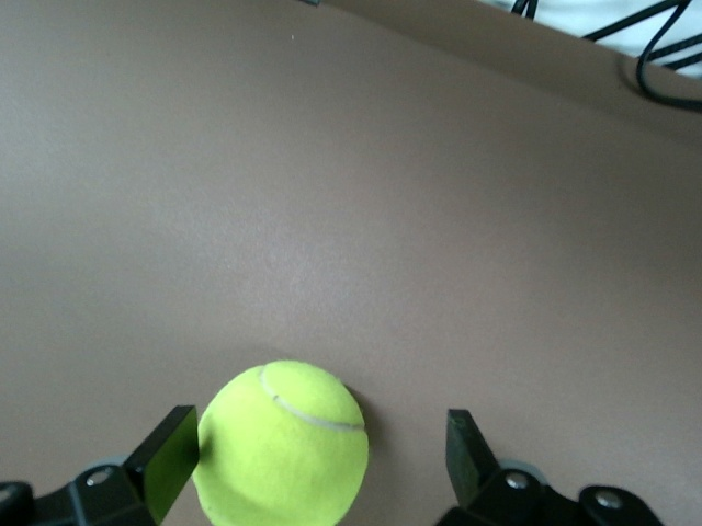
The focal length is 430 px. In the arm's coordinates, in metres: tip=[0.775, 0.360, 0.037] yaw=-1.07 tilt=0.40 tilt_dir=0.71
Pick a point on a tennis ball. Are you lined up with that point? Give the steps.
Tennis ball: pixel (283, 438)
Spot straight below the gripper: (325, 419)
Offset right in the picture: about -0.013 m
Offset up in the picture: about -0.005 m
Picture right, in the arm's axes = (cos(yaw), sin(yaw)) = (cos(-1.07), sin(-1.07)) = (0.480, -0.877)
Picture up, in the arm's axes = (-sin(yaw), cos(yaw)) = (0.877, 0.480)
Move = offset right * picture right + offset up * picture up = -0.013 * (0.480, -0.877) + (-0.005) * (0.877, 0.480) = (-0.011, 0.009) m
New position = tip + move = (0.775, 0.360) + (-0.011, 0.009) = (0.764, 0.369) m
Distance to move = sqrt((-0.011)^2 + 0.009^2) = 0.014 m
Lined up (within 0.02 m)? 0.014 < 0.02, so yes
